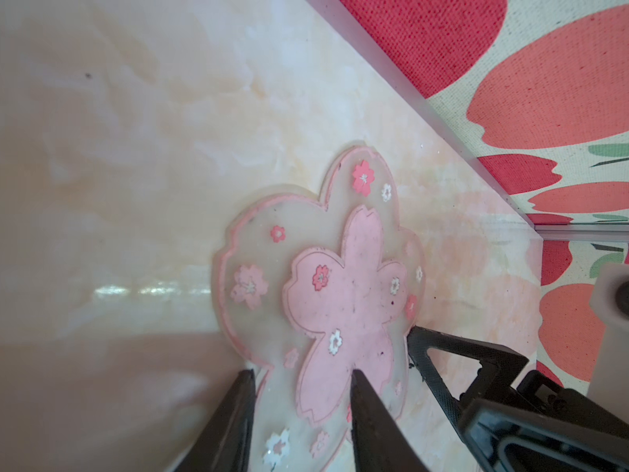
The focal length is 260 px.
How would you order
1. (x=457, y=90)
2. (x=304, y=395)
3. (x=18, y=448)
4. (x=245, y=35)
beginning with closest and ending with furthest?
1. (x=18, y=448)
2. (x=245, y=35)
3. (x=304, y=395)
4. (x=457, y=90)

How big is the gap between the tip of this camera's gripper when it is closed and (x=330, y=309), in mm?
37

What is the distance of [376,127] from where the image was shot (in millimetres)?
150

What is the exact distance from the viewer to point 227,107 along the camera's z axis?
0.088 metres

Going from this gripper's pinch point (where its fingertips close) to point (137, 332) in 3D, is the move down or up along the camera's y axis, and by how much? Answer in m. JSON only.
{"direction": "up", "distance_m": 0.024}

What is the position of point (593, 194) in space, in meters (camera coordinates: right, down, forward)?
(0.443, -0.061, 0.443)

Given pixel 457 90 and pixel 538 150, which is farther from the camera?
pixel 538 150

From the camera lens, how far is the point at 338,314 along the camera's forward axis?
0.129 metres

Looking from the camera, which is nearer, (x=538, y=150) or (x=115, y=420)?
(x=115, y=420)

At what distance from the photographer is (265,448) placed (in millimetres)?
103

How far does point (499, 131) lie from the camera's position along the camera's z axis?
28.5 cm

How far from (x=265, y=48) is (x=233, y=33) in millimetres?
13

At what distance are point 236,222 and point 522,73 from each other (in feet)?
0.800

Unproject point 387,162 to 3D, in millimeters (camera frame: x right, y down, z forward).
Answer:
(44, -42, 161)

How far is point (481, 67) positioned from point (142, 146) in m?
0.237

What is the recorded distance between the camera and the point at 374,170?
15.0cm

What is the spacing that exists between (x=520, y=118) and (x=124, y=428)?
1.146ft

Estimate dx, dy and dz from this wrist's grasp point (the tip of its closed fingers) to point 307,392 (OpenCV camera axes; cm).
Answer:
(0.2, 1.5, 2.3)

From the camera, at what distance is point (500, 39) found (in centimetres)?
17.8

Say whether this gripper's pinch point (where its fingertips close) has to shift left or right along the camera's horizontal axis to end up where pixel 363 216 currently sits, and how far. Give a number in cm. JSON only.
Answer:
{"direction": "right", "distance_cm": 3.1}

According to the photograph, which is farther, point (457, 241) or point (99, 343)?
point (457, 241)

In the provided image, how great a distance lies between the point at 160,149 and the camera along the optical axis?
7.4 cm

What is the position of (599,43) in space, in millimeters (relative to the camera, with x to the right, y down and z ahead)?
(184, -116, 178)

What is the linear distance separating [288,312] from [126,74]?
89mm

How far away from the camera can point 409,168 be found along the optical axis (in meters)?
0.179

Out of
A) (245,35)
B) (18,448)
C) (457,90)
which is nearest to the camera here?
(18,448)

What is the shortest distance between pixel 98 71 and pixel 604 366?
26.1 cm
